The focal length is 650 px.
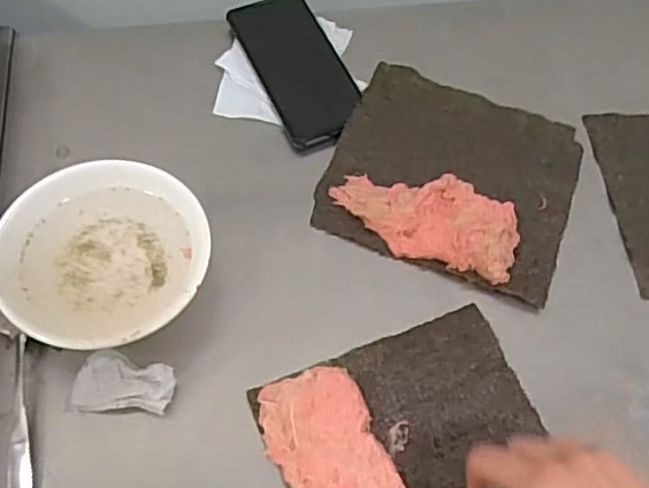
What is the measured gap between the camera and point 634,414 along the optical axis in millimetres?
460

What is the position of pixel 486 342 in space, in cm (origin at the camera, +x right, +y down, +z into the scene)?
(11.8, 7.2, 47.6)

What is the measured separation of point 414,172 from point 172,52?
9.80 inches

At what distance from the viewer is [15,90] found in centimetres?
57.3

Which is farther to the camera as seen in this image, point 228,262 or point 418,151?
point 418,151

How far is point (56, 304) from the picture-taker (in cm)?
45.2

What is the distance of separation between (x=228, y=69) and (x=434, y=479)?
1.263 ft

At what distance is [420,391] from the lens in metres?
0.46

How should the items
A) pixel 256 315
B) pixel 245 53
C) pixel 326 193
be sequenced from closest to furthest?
pixel 256 315, pixel 326 193, pixel 245 53

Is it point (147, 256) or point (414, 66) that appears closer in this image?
point (147, 256)

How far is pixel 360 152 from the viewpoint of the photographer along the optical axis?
1.797ft

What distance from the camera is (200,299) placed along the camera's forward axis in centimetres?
48.1

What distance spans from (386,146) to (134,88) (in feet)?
0.75

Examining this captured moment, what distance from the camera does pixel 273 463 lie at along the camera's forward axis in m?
0.43

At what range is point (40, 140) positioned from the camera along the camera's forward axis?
547 millimetres

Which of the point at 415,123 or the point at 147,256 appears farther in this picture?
the point at 415,123

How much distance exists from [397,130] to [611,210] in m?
0.19

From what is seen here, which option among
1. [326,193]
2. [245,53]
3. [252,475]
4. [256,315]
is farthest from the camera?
[245,53]

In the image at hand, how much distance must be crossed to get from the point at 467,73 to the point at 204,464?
0.41 meters

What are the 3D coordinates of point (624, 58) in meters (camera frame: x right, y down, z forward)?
(0.286, -0.177, 0.619)

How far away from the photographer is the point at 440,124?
0.56 meters

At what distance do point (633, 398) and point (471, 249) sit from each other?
15.6 cm

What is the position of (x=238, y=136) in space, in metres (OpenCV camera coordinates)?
(-0.074, -0.093, 0.564)
